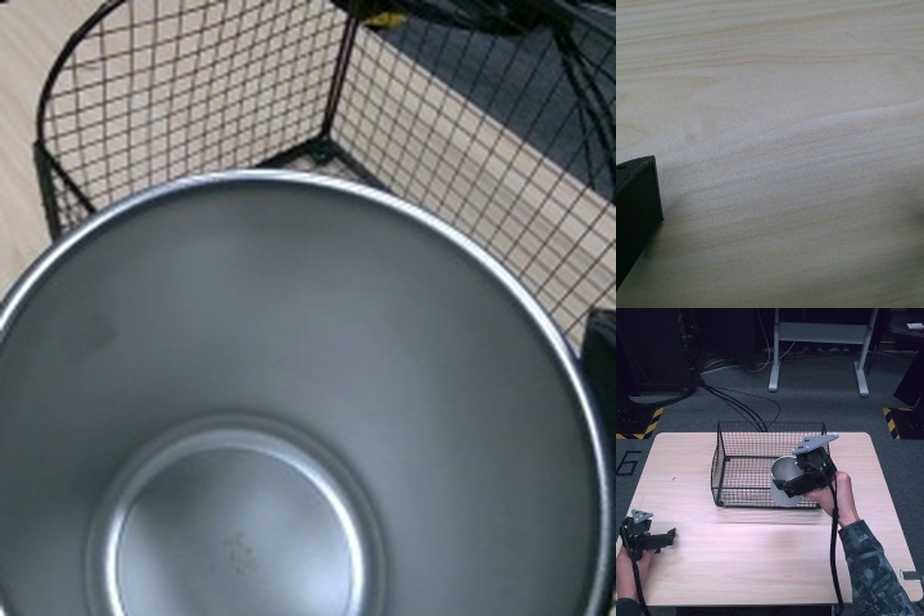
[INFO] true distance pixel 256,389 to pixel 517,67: 1785 mm.
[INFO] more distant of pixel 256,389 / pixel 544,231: Pixel 544,231.
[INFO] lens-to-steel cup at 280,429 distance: 110 mm.
